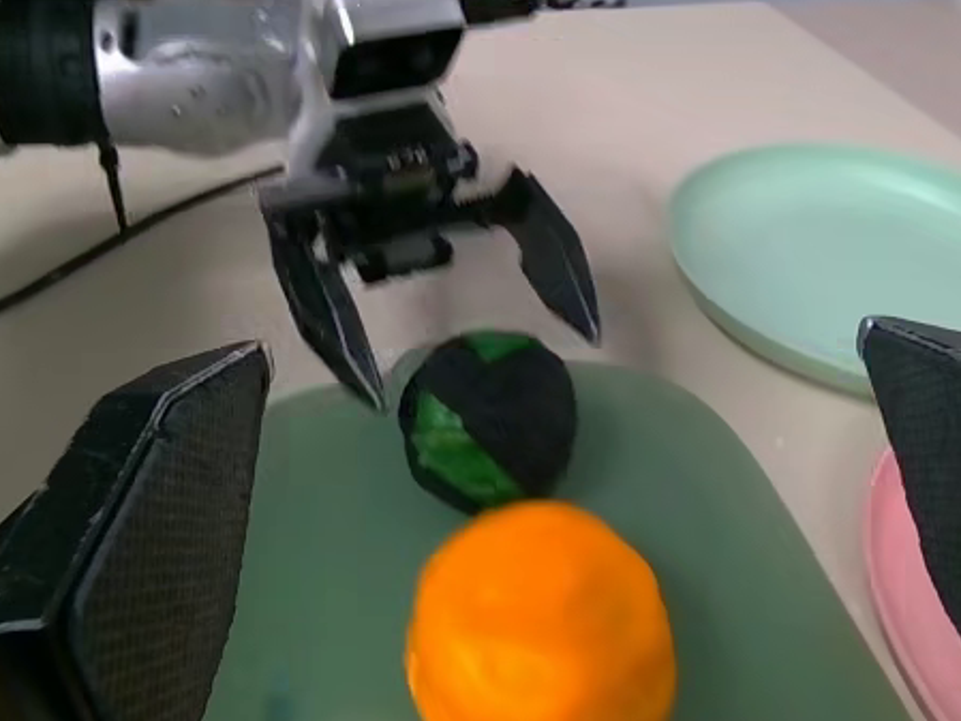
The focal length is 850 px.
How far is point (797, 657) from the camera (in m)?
0.251
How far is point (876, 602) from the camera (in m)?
0.260
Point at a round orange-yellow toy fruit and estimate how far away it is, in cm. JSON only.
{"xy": [540, 662], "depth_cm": 19.6}
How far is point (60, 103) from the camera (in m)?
0.303
